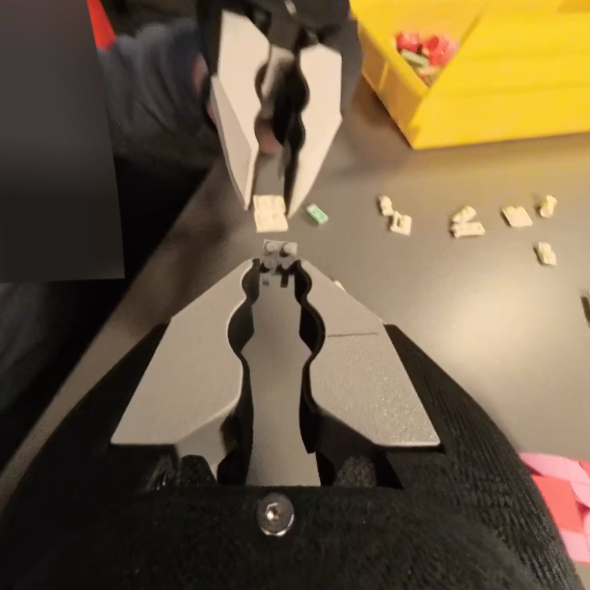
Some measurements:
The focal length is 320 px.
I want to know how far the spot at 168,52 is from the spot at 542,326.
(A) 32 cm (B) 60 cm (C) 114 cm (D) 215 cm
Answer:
A
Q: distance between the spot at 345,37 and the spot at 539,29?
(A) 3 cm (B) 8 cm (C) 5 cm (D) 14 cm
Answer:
D
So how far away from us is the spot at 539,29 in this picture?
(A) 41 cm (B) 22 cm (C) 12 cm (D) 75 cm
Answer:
B
